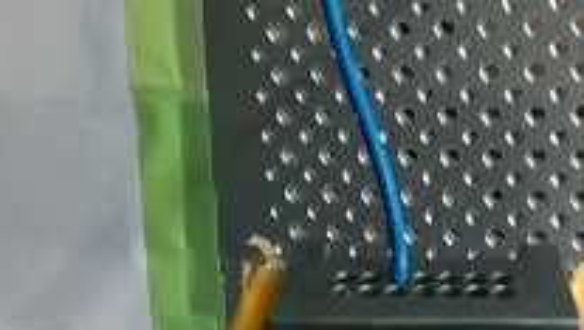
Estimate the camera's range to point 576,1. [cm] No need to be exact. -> 35
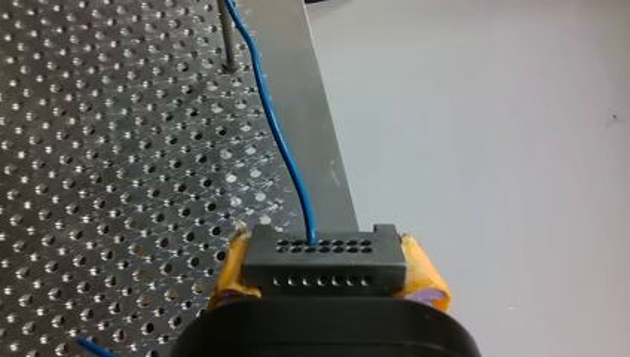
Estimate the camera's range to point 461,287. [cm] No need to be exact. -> 61
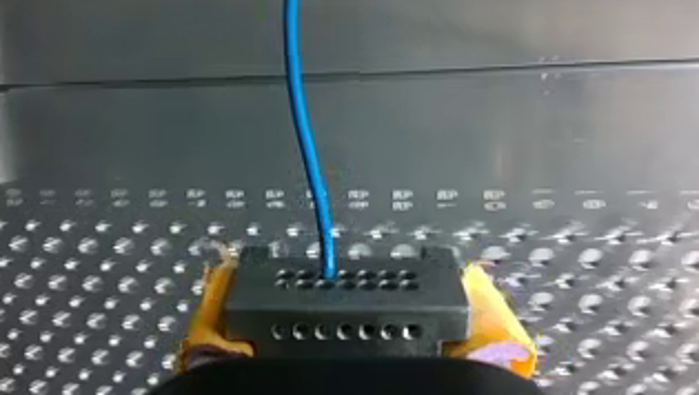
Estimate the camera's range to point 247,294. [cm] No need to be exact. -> 12
